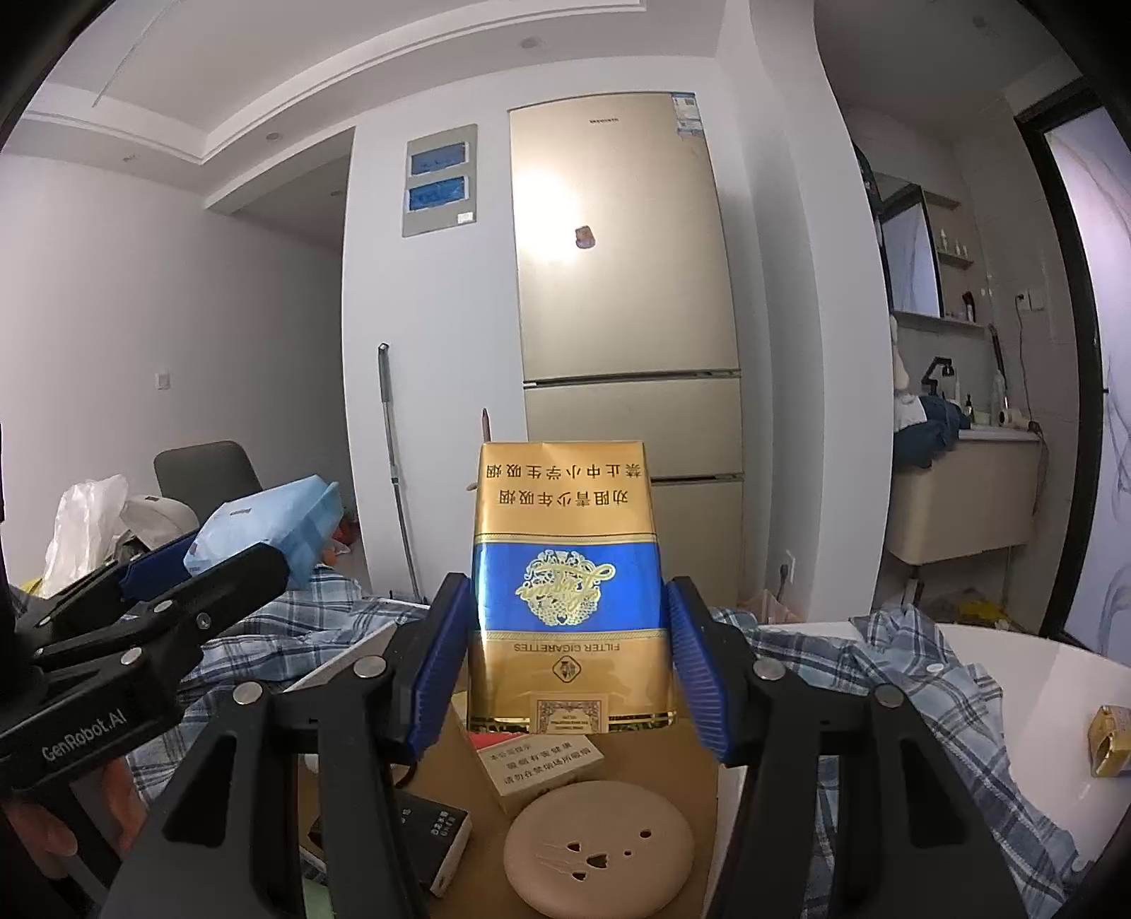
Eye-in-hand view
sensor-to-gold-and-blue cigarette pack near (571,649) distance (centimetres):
10.4
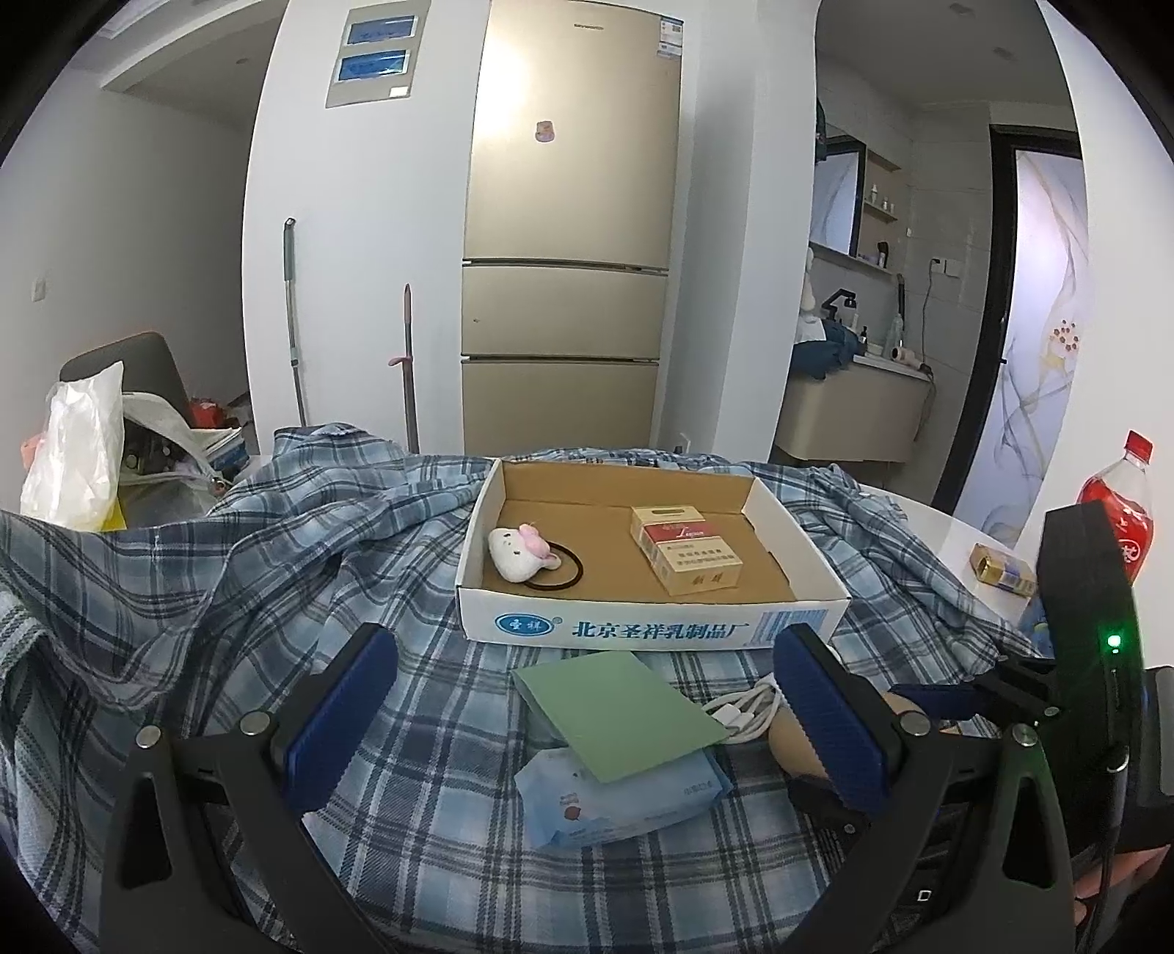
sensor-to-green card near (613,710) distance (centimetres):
19.4
